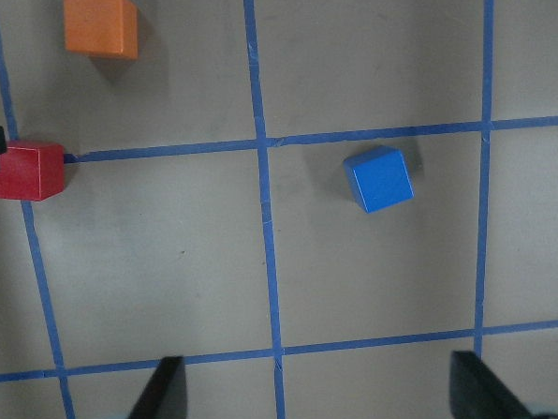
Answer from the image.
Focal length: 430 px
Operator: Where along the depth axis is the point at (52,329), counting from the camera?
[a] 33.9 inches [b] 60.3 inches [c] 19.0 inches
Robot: c
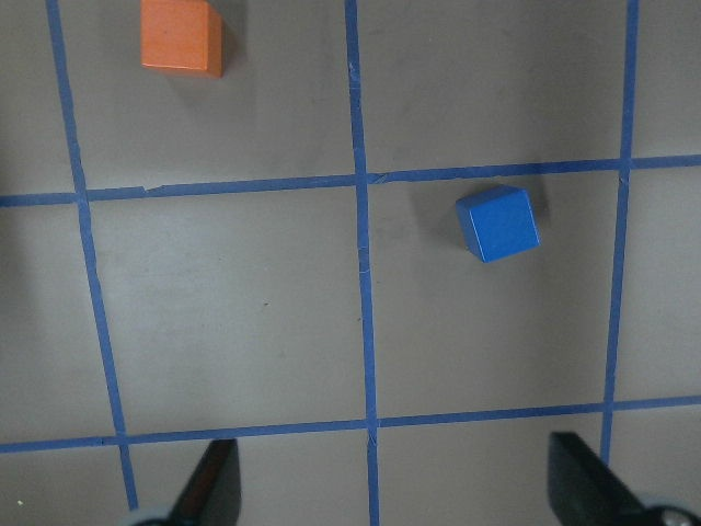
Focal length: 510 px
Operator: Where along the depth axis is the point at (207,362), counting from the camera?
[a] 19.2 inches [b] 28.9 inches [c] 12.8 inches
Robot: a
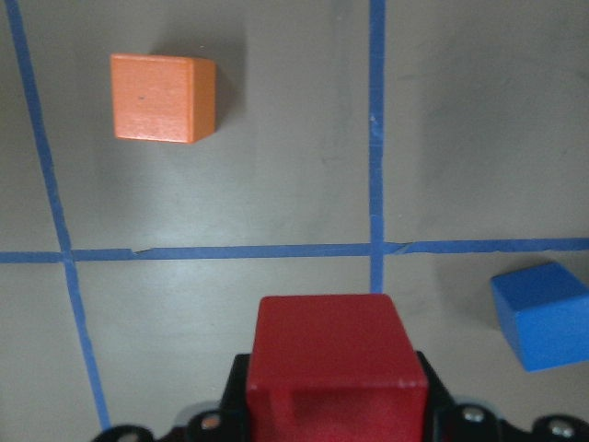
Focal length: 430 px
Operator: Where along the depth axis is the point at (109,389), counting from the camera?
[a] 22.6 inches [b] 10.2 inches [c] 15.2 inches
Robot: c
